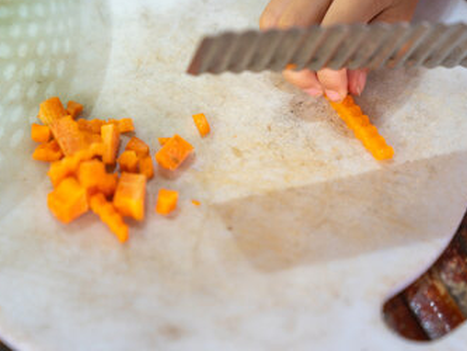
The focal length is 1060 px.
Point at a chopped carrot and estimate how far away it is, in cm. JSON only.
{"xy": [362, 128], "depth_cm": 55.0}
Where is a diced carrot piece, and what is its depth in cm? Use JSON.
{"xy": [131, 195], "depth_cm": 51.7}
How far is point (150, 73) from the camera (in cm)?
58.3
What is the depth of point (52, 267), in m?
0.509
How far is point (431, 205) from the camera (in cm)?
53.6
